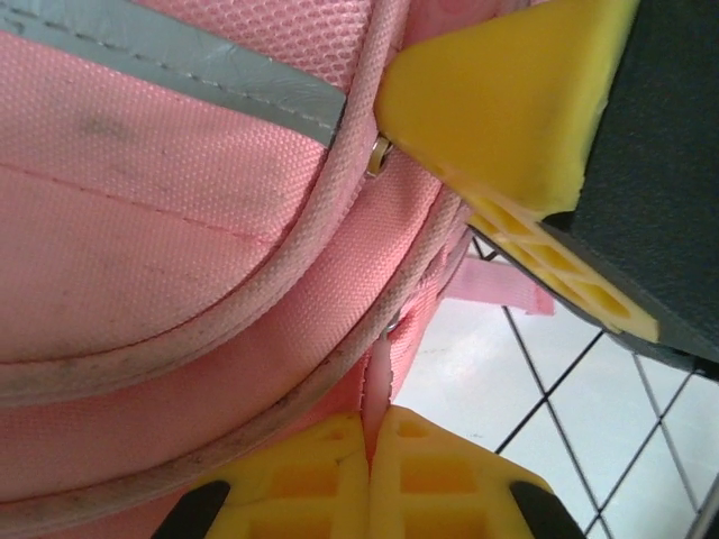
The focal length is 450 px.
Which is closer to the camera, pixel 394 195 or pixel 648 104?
pixel 648 104

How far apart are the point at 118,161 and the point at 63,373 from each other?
0.121 feet

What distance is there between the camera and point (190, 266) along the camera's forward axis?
0.258ft

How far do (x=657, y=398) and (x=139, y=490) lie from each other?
391 mm

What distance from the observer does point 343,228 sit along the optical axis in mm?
91

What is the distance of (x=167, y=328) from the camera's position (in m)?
0.080

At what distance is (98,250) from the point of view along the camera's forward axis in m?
0.075

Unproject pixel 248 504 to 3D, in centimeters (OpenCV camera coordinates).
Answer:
(-1.4, 3.1, 5.8)

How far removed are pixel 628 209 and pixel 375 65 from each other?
4.8cm

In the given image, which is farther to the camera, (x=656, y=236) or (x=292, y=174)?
(x=292, y=174)

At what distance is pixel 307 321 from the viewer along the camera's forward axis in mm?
90

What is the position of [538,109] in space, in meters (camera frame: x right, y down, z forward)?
(0.025, -0.022, 0.060)

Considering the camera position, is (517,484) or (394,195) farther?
(394,195)

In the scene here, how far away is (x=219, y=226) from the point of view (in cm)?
7.9

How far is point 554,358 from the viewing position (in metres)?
0.291

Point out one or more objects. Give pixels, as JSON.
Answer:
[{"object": "grey reflective strip", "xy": [191, 62]}]

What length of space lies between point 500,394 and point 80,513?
0.231m

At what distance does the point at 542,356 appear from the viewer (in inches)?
11.23
